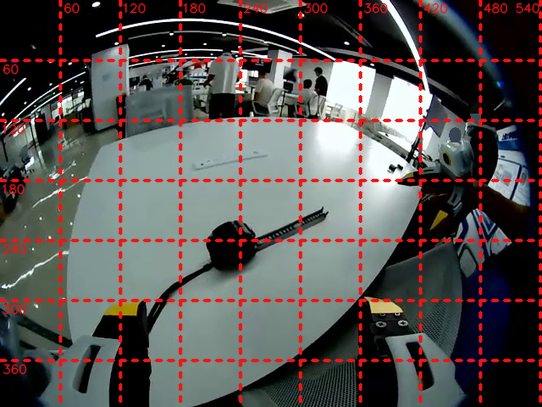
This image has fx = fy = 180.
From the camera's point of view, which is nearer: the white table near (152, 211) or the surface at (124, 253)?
The surface at (124, 253)

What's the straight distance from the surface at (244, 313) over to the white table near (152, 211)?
0.326 m

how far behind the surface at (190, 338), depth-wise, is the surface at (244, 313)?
0.048 m

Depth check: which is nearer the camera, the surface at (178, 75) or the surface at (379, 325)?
The surface at (379, 325)

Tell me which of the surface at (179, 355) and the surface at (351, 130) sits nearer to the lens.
The surface at (179, 355)

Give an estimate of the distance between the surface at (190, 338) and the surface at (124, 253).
0.227 m

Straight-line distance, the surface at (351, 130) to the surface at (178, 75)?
5.841 m

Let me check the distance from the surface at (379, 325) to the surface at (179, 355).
0.275 m

